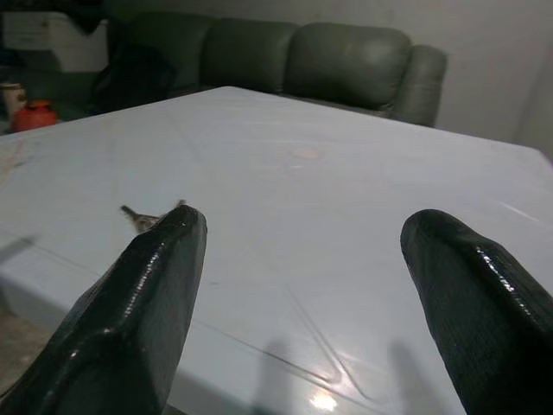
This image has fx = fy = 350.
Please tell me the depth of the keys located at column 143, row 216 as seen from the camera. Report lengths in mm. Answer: 320
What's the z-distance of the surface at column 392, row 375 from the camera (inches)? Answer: 7.7
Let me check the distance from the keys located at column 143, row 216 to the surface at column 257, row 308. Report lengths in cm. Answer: 15.1
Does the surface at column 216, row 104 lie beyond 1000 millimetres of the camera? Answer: Nope
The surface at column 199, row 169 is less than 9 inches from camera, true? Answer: Nope
